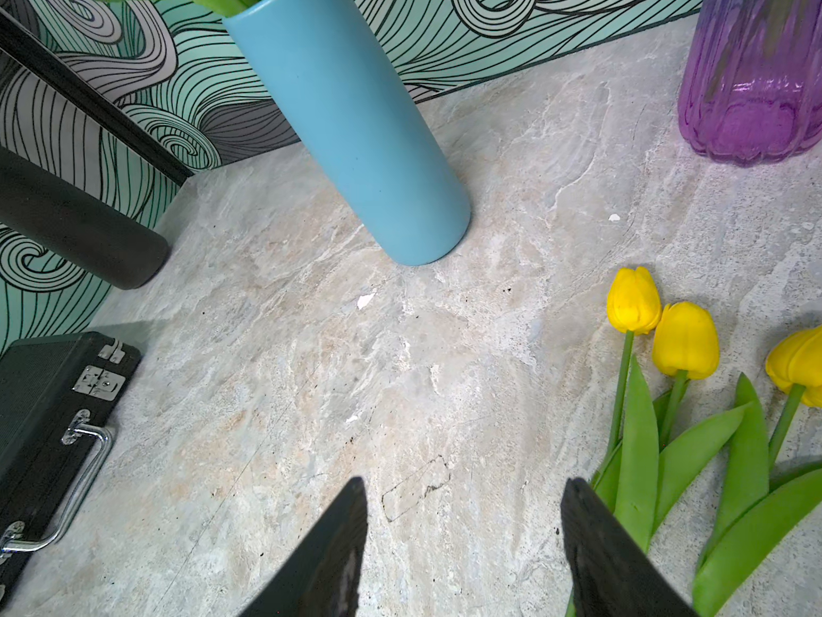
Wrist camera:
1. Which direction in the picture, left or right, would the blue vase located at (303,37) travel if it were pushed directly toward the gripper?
right
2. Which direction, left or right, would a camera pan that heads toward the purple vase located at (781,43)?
right
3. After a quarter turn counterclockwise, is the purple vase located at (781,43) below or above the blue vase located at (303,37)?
above
